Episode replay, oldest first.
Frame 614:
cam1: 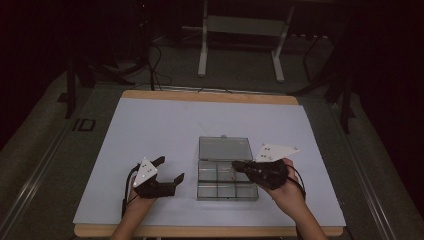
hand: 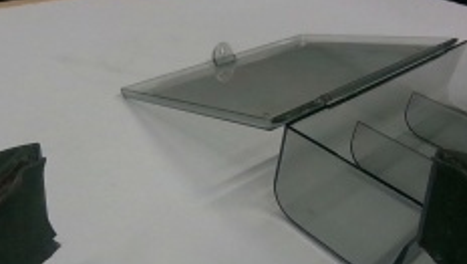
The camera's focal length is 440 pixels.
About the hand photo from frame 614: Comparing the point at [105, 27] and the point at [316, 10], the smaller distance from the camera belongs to the point at [105, 27].
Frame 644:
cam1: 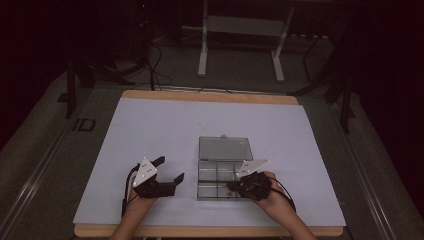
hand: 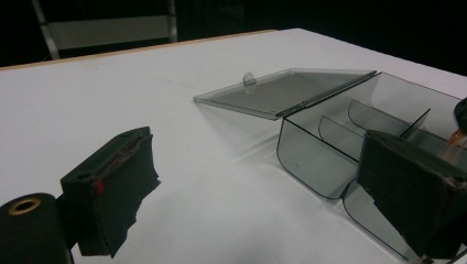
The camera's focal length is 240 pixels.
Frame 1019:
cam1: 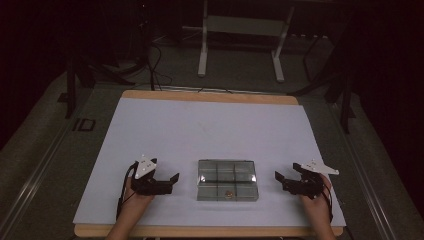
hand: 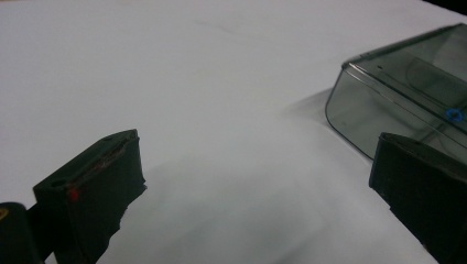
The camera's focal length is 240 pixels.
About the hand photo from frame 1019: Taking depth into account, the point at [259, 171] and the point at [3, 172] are 15 centimeters apart.
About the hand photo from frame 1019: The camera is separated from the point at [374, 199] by 14 centimeters.
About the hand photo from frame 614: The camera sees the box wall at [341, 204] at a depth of 17 centimeters.
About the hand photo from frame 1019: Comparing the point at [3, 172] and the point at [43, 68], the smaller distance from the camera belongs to the point at [3, 172].
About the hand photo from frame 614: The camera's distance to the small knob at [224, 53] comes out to 33 centimeters.
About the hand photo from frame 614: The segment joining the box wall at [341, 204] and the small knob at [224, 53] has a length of 19 centimeters.
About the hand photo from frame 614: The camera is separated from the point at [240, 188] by 21 centimeters.
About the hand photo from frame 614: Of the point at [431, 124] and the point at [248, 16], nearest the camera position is the point at [431, 124].
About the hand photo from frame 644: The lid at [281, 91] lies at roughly 31 centimeters from the camera.
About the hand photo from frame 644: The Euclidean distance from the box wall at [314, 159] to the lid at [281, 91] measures 16 centimeters.
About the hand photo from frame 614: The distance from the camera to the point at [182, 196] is 20 centimeters.
